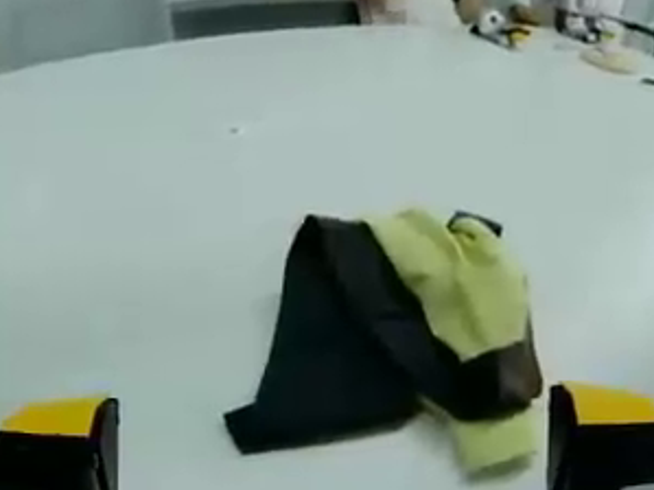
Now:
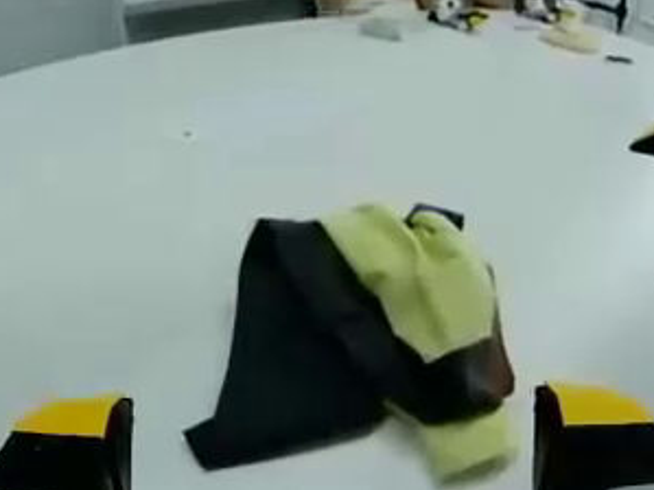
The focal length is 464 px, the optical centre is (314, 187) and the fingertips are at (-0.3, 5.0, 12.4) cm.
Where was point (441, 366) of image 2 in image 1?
[477, 365]
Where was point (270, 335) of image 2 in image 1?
[312, 328]
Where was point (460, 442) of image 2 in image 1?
[487, 440]
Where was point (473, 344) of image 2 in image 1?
[507, 346]
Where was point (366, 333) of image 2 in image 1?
[405, 331]
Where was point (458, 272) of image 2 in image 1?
[496, 277]
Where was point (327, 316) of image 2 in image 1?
[367, 312]
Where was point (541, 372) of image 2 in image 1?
[562, 376]
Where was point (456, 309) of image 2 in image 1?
[492, 312]
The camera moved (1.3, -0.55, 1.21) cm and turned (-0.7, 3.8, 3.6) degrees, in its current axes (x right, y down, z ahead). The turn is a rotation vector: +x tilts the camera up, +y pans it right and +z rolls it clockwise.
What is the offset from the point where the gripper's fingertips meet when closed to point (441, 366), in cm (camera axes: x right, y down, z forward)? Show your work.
Match in image 1: (477, 365)
Lens distortion: too large to triangulate
Depth ≈ 24.5 cm
Right of the camera ≈ 7.3 cm
Down from the camera ≈ 10.3 cm
From the fingertips = (right, down, depth) - fingertips = (7.3, 10.3, 24.5) - (-0.3, 5.0, 12.4) = (7.6, 5.3, 12.1) cm
Would the fingertips close on that exact spot? no
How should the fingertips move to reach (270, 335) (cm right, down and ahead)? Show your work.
Match in image 1: (312, 328)
Lens distortion: too large to triangulate
Depth ≈ 29.5 cm
Right of the camera ≈ -2.9 cm
Down from the camera ≈ 9.8 cm
From the fingertips = (right, down, depth) - fingertips = (-2.9, 9.8, 29.5) - (-0.3, 5.0, 12.4) = (-2.6, 4.8, 17.1) cm
Would the fingertips close on that exact spot? no
